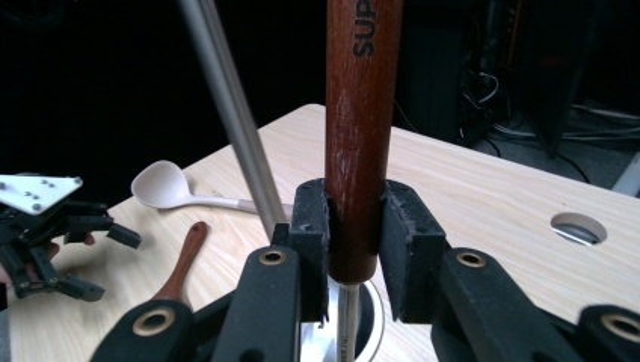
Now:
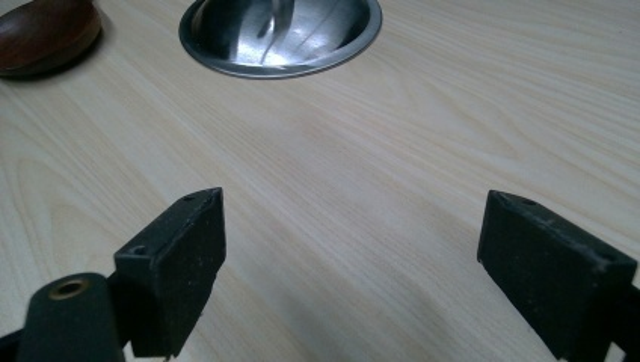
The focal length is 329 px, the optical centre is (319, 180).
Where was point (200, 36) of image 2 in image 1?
hidden
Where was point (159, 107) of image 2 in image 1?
out of view
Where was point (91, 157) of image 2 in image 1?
out of view
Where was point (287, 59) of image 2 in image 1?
out of view
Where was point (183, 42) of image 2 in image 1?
hidden
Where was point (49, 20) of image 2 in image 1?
hidden
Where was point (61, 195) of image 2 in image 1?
out of view
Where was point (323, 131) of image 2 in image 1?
out of view
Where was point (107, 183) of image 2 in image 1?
out of view
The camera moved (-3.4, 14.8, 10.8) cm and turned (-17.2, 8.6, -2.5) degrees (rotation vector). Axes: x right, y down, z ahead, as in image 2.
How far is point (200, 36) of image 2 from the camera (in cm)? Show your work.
Same point in image 1: hidden, so can't triangulate
Estimated depth ≈ 22.6 cm
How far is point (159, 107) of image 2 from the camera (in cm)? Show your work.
Same point in image 1: out of view, so can't triangulate
Estimated depth ≈ 19.1 cm
